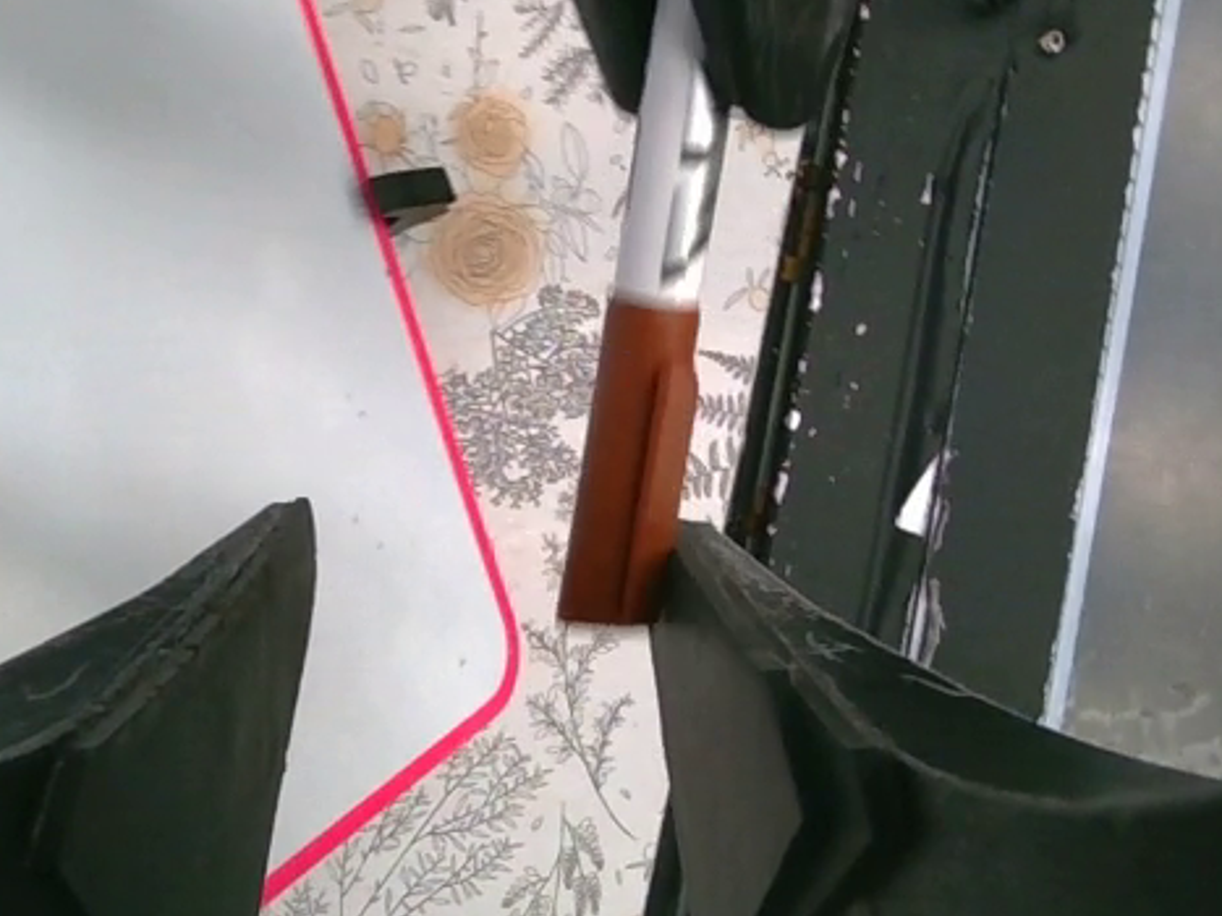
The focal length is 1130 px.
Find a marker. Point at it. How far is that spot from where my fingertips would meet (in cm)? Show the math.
Where the fingertips would meet: at (472, 547), depth ≈ 14.9 cm
Marker: at (650, 333), depth ≈ 12.6 cm
Forward = object depth - fingertip depth = 12.6 - 14.9 = -2.3 cm
Right of the fingertips ≈ 2.0 cm
Down from the fingertips ≈ -2.7 cm
Straight-line distance = sqrt(forward^2 + right^2 + down^2) = sqrt((-2.3)^2 + 2.0^2 + (-2.7)^2) = 4.1 cm
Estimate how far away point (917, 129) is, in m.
0.43
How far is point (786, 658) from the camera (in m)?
0.09
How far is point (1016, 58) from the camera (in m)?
0.43
